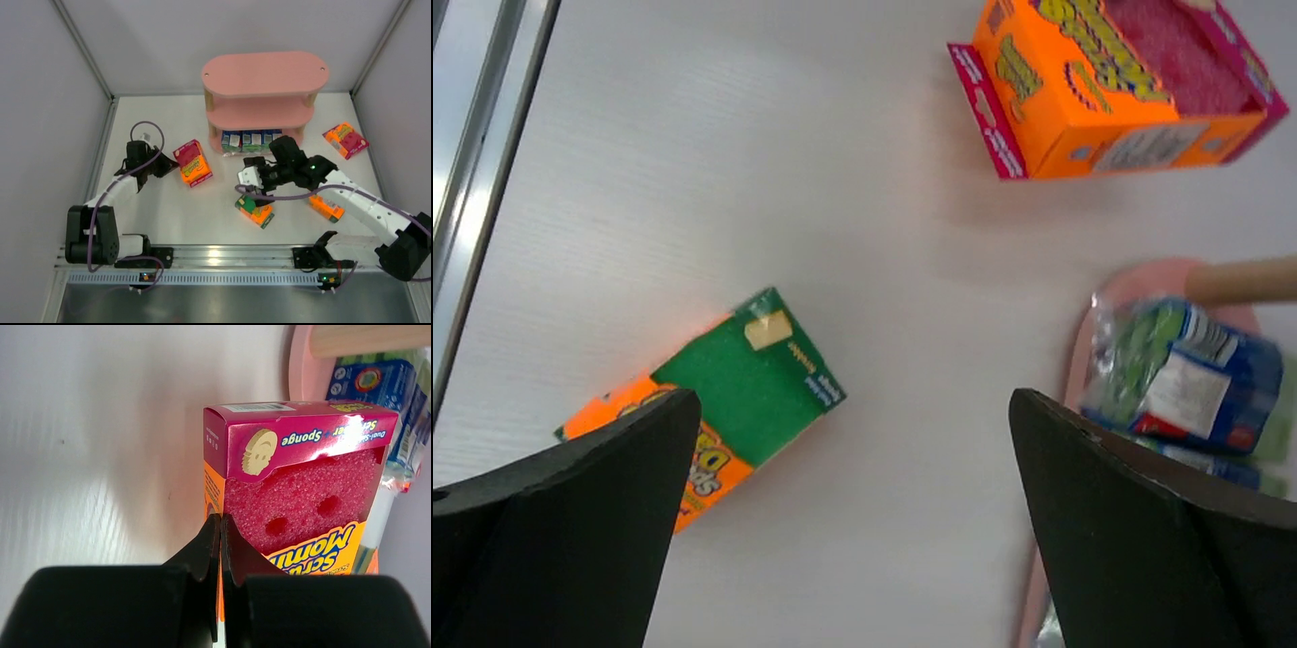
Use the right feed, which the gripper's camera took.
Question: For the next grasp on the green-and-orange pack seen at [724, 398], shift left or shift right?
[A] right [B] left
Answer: B

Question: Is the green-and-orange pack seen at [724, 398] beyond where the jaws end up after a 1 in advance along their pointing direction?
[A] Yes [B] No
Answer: A

